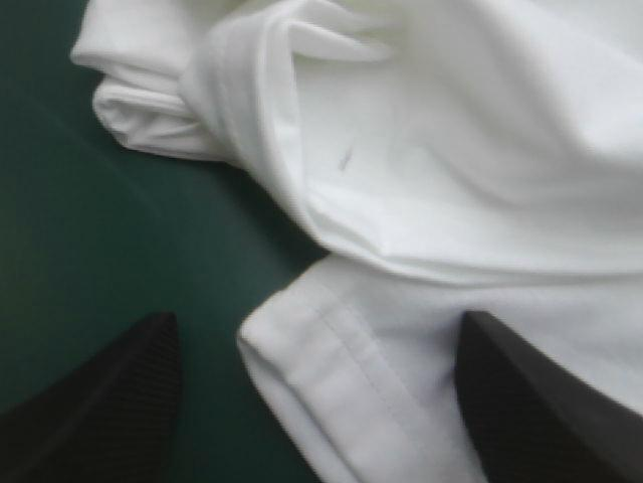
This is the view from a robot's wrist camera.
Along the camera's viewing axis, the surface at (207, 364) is 0.121m out.
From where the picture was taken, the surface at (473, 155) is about 0.119m away.
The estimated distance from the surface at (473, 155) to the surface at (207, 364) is 0.082m.
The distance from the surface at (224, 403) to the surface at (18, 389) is 0.050m.
